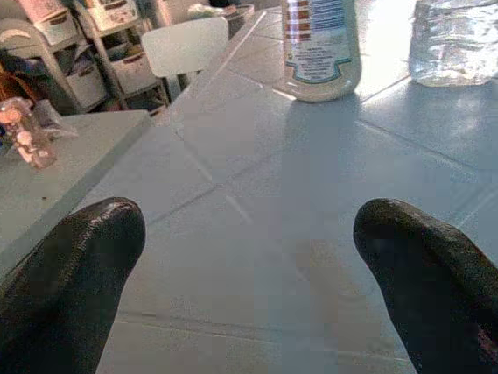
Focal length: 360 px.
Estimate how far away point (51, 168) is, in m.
0.930
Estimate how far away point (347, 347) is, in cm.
12.2
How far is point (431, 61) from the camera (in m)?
0.256
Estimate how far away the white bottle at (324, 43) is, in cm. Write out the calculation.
Actual size ≈ 5.4 cm
Endpoints: (285, 44), (357, 43)
Size in pixels = √((357 - 285)² + (44 - 43)²) = 72 px
Depth = focal length · actual size / size in pixels = 360 · 5.4 / 72 = 27.0 cm
